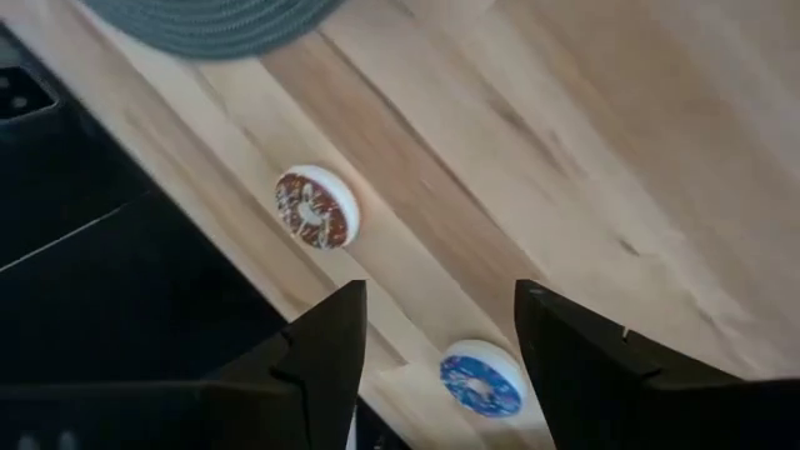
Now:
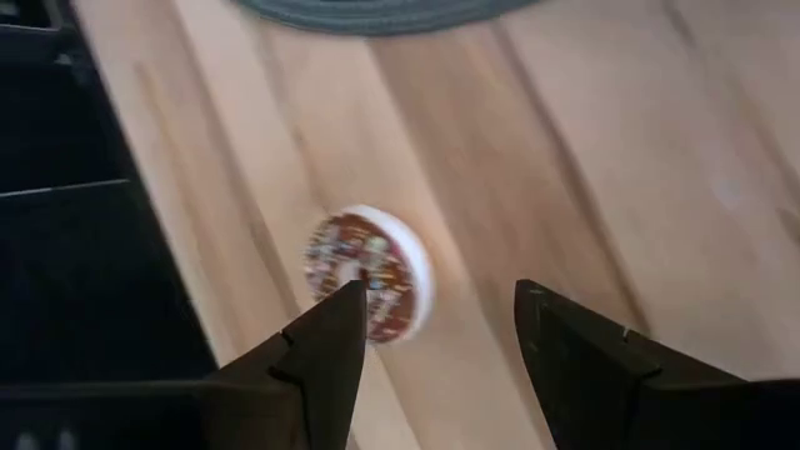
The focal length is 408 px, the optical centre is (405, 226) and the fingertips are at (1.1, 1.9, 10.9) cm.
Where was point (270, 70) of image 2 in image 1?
[211, 94]
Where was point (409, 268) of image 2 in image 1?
[329, 195]
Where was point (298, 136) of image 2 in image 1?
[246, 133]
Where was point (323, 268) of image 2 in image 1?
[288, 212]
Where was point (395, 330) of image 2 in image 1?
[341, 235]
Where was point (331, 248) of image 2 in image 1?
[287, 198]
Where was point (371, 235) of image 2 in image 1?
[303, 183]
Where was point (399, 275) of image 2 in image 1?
[326, 201]
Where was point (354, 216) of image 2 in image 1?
[290, 175]
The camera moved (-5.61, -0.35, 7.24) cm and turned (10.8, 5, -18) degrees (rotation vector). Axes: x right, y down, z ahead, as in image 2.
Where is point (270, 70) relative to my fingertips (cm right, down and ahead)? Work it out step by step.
In image 1: (211, 94)
Lens distortion: small
With the camera's turn undone = (211, 94) rotated by (-10.8, -5, 18) degrees = (217, 113)
Shift in x = 217 − 270 = -53 px
Pixels from centre = 217 − 405 = -188 px
Depth = (focal length × move right − pixels from centre × move ahead) / shift = (408 × (-5.61) − (-188) × 7.24) / (-53) = (-2288.88 − (-1361.12)) / (-53) = -927.76 / (-53) = 17.5 cm
Right of the camera = (x − centre x) × depth / focal length = (270 − 405) × 17.5 / 408 = -5.8 cm
Down from the camera = (y − centre y) × depth / focal length = (70 − 226) × 17.5 / 408 = -6.7 cm
From the fingertips = (right, down, depth) − fingertips = (-5.8, -6.7, 17.5) − (1.1, 1.9, 10.9) = (-6.9, -8.6, 6.6) cm
Is that point where the fingertips would close? no
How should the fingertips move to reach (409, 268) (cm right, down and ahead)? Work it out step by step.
In image 1: (329, 195)
Lens distortion: small
With the camera's turn undone = (329, 195) rotated by (-10.8, -5, 18) degrees = (294, 243)
Shift in x = 294 − 409 = -115 px
Pixels from centre = 294 − 405 = -111 px
Depth = (focal length × move right − pixels from centre × move ahead) / shift = (408 × (-5.61) − (-111) × 7.24) / (-115) = (-2288.88 − (-803.64)) / (-115) = -1485.24 / (-115) = 12.9 cm
Right of the camera = (x − centre x) × depth / focal length = (409 − 405) × 12.9 / 408 = 0.1 cm
Down from the camera = (y − centre y) × depth / focal length = (268 − 226) × 12.9 / 408 = 1.3 cm
From the fingertips = (right, down, depth) − fingertips = (0.1, 1.3, 12.9) − (1.1, 1.9, 10.9) = (-1.0, -0.6, 2.0) cm
Is that point where the fingertips would close? no
